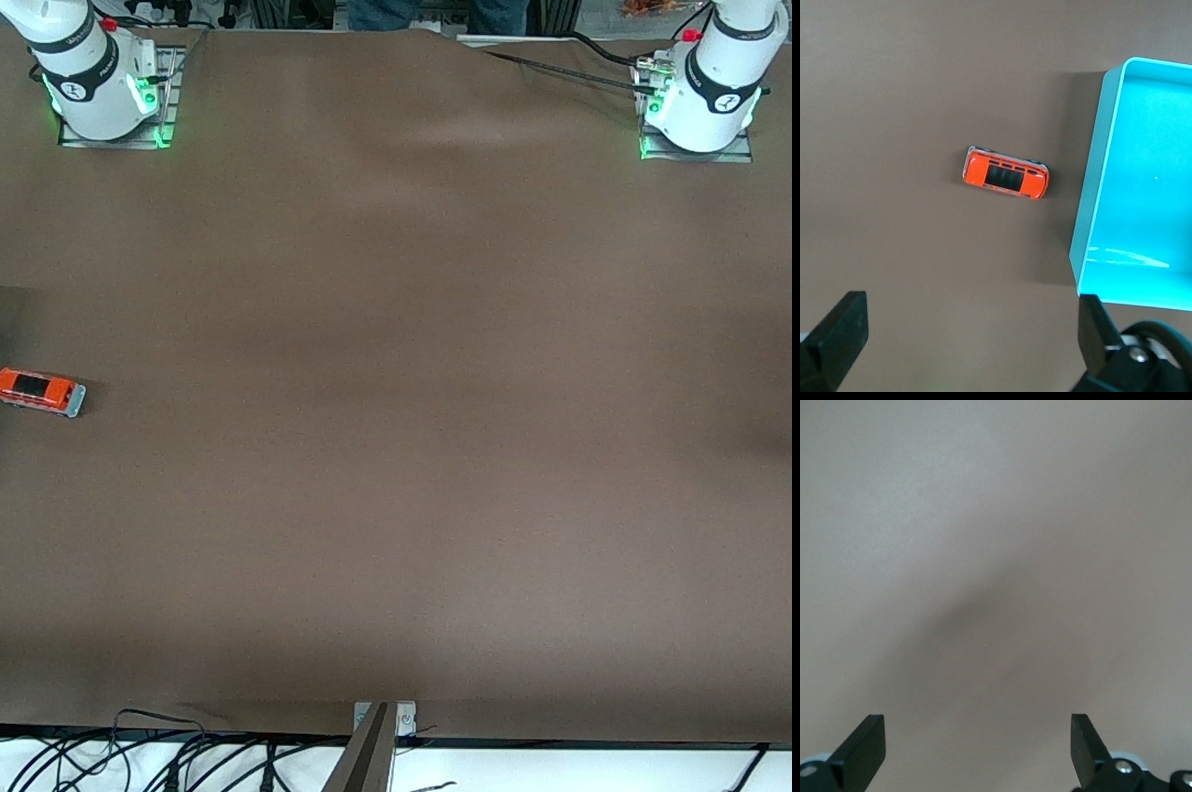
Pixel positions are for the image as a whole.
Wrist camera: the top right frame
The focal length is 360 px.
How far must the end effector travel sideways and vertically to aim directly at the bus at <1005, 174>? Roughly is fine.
2 cm right, then 2 cm up.
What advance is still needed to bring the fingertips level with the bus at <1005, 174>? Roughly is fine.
About 33 cm.
